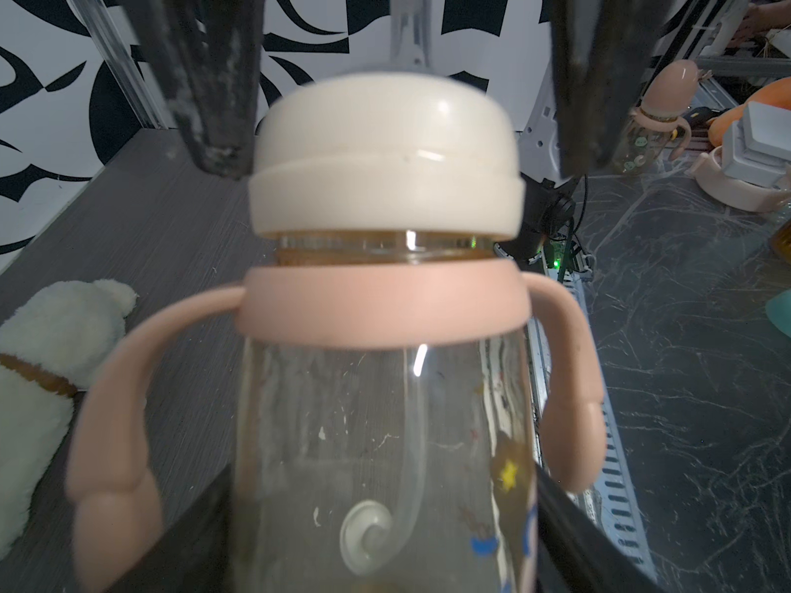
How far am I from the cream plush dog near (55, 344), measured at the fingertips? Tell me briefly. Approximately 0.376 m.
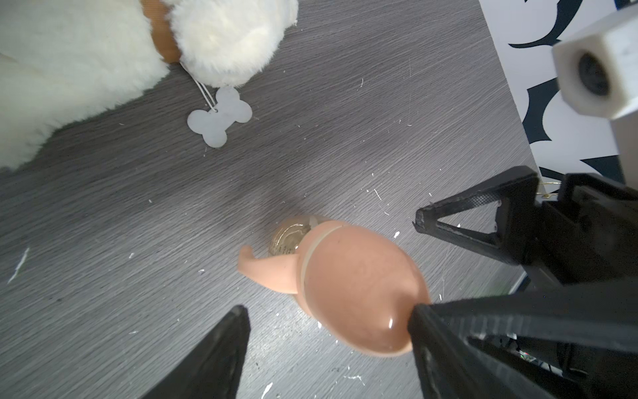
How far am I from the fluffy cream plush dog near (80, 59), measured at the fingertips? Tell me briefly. Approximately 0.185 m.
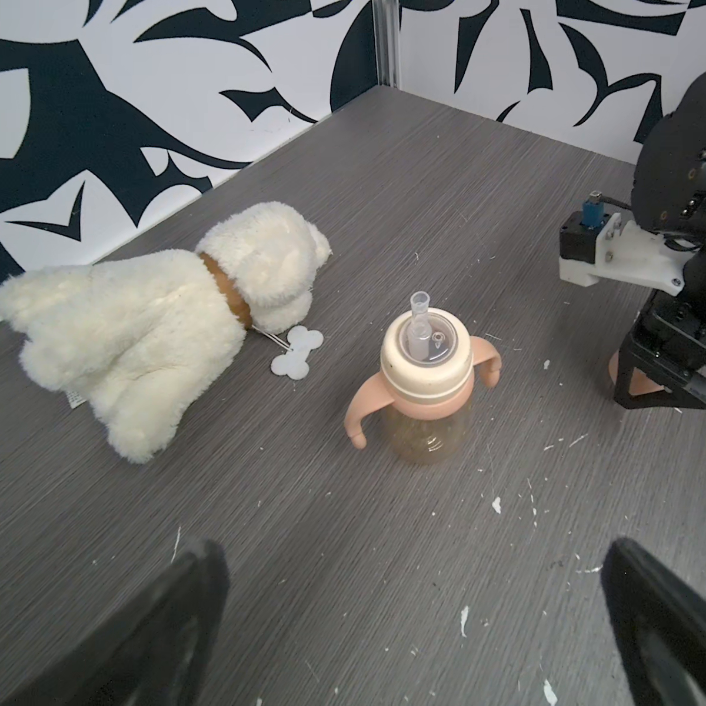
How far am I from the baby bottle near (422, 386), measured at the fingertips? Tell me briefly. Approximately 0.141 m.
